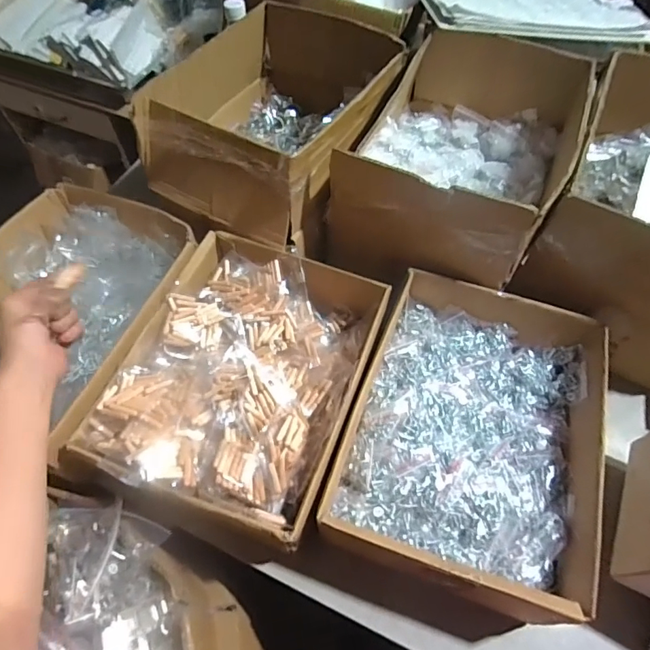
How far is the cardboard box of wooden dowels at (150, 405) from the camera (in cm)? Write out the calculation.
Endpoints: (272, 249), (171, 524)
True size ~ 34.3 cm
Size in pixels = sqrt((272 - 171)**2 + (524 - 249)**2) = 293 px
Focal length ~ 460 px
Distance from the camera = focal length * true size / size in pixels = 460 * 34.3 / 293 = 53.8 cm
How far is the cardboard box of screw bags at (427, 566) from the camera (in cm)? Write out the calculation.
Endpoints: (551, 305), (450, 592)
True size ~ 34.1 cm
Size in pixels = sqrt((551 - 450)**2 + (592 - 305)**2) = 304 px
Distance from the camera = focal length * true size / size in pixels = 460 * 34.1 / 304 = 51.6 cm
